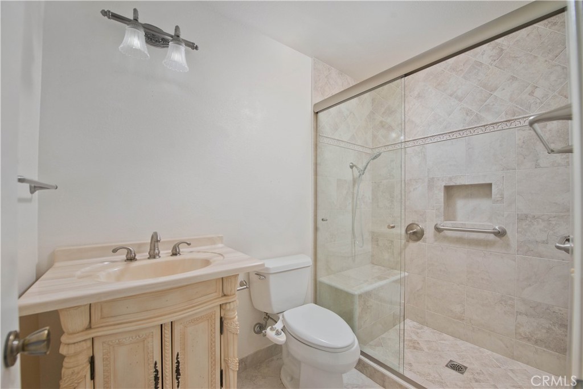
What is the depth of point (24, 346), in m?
0.414
